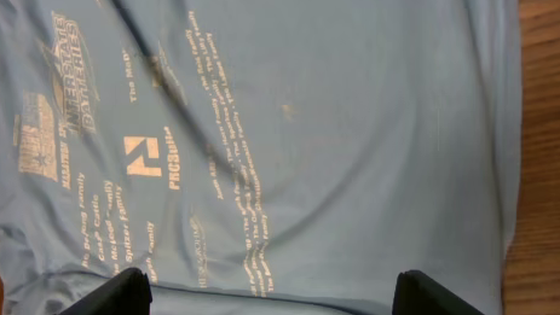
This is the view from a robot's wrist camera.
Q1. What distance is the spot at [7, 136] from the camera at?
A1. 45 centimetres.

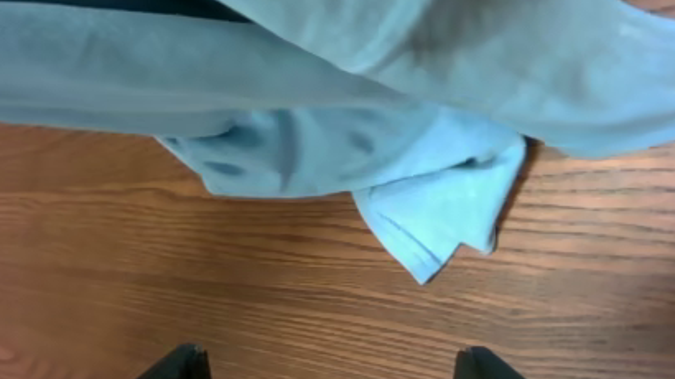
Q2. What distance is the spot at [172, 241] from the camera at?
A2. 41 centimetres.

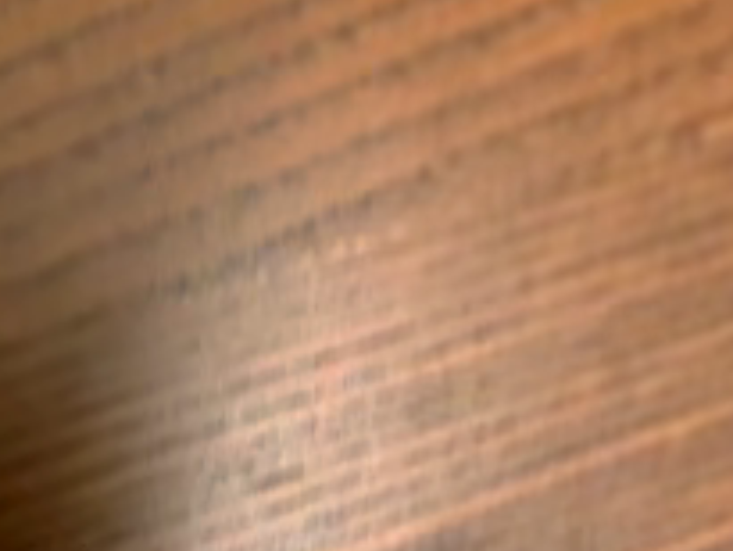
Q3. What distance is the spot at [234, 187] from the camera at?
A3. 14 centimetres.

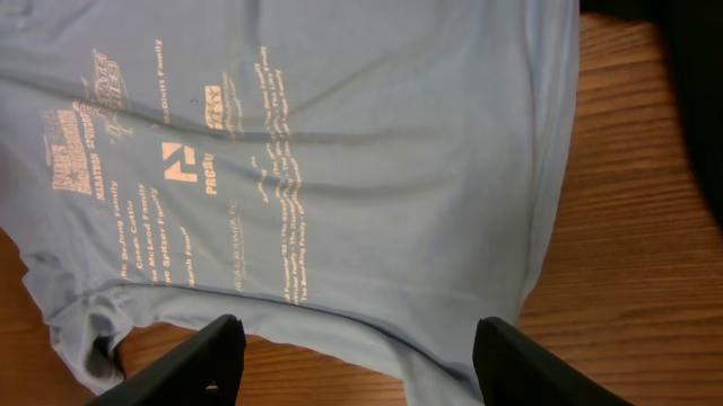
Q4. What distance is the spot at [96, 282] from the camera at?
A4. 43 centimetres.

